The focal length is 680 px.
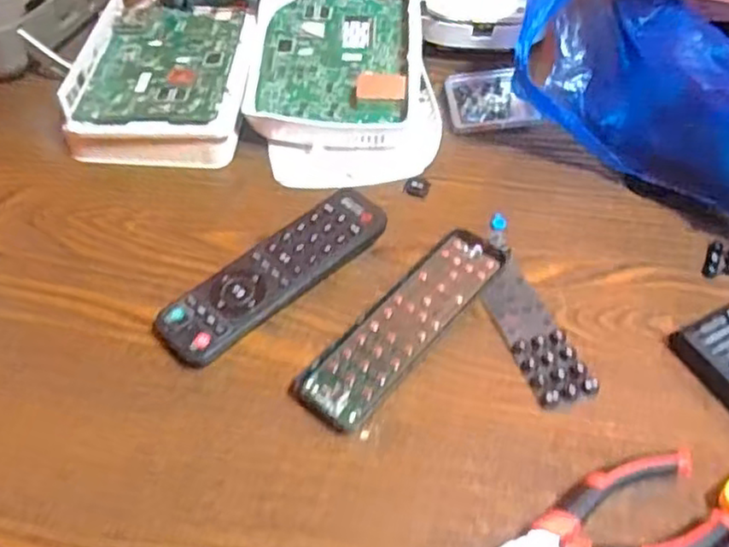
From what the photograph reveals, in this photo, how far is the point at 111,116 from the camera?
47.1cm

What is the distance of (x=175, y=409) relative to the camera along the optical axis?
0.376 metres

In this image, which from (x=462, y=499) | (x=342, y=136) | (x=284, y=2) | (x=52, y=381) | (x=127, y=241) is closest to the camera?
(x=462, y=499)

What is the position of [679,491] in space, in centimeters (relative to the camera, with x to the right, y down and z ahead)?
(16.0, 11.1, 34.9)

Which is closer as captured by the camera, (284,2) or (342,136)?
(342,136)

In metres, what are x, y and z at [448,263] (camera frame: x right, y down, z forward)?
(0.053, -0.007, 0.423)

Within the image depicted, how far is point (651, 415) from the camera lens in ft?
1.251

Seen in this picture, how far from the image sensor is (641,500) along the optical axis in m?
0.351

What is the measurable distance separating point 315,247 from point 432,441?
138mm

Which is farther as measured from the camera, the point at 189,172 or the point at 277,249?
the point at 189,172

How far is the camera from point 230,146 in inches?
19.24

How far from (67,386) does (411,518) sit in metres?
0.205

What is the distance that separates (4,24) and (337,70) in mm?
253

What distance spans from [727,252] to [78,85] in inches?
18.28

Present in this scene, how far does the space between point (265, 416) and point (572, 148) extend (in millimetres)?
310

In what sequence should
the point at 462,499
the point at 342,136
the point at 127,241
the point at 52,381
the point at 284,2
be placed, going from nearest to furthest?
the point at 462,499
the point at 52,381
the point at 127,241
the point at 342,136
the point at 284,2

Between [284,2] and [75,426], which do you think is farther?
[284,2]

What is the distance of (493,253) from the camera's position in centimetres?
43.1

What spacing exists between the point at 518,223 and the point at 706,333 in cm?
13.7

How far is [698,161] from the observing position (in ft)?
1.485

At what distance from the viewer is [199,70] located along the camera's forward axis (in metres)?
0.504

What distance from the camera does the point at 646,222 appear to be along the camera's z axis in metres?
0.476

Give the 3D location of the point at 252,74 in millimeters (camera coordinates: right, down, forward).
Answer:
(-87, -155, 520)
